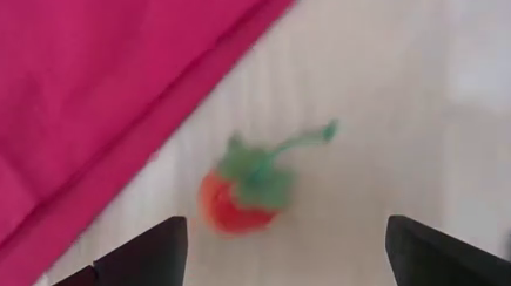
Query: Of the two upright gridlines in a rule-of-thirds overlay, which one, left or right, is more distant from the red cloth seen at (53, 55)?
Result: right
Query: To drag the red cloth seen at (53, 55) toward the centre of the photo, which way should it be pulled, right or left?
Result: right
